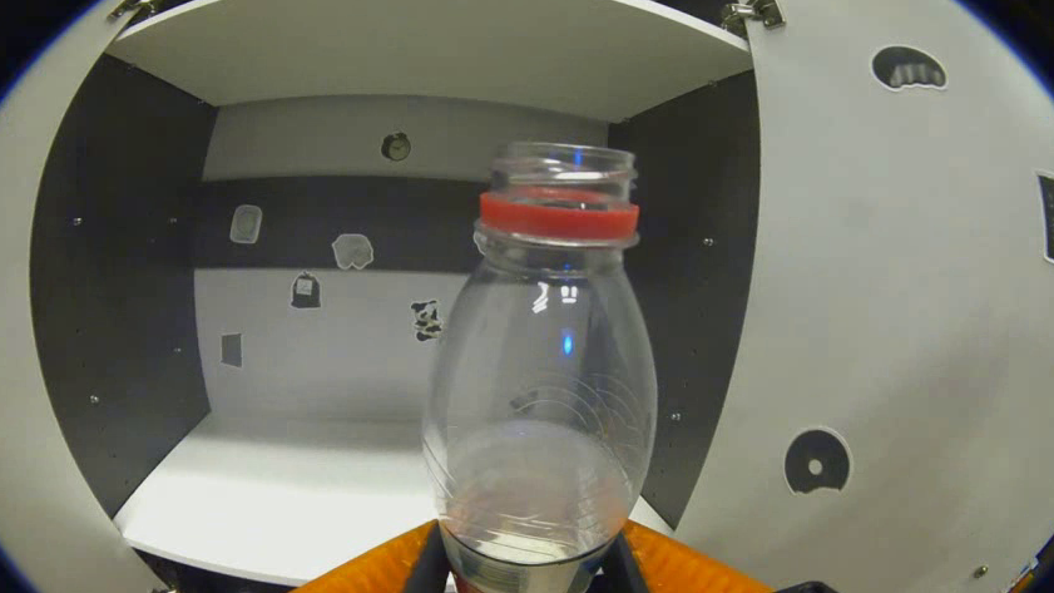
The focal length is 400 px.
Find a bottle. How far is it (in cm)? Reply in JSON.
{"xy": [542, 398], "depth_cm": 7.5}
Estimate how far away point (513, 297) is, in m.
0.074
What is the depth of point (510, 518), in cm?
8.3
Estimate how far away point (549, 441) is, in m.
0.077
